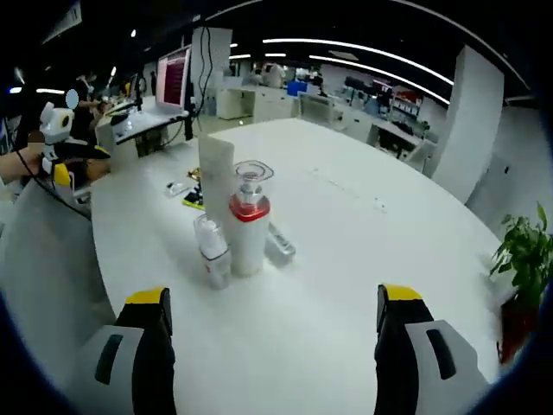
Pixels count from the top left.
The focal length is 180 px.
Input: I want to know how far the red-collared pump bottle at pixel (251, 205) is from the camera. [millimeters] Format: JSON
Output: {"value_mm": 183}
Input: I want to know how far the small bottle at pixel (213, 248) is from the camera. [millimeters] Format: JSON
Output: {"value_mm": 183}
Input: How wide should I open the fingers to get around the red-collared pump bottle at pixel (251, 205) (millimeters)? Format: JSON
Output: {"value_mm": 43}
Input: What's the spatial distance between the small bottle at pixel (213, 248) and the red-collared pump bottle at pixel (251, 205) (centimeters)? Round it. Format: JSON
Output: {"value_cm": 6}
